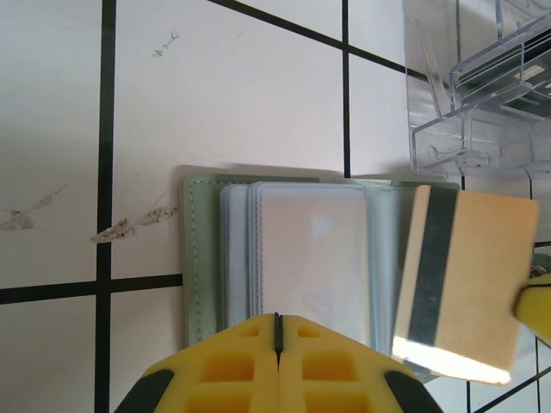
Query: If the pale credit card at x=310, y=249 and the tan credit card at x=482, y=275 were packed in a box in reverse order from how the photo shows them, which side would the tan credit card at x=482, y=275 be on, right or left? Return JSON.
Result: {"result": "left"}
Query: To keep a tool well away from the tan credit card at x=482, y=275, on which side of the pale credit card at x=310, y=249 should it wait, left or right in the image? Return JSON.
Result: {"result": "left"}
